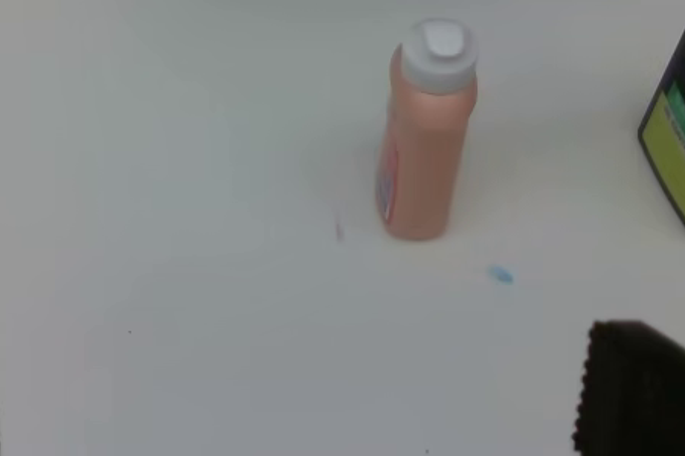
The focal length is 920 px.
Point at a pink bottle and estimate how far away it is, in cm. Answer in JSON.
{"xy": [435, 61], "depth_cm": 34.2}
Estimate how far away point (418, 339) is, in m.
0.390
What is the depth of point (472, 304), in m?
0.400
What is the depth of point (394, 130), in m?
0.372
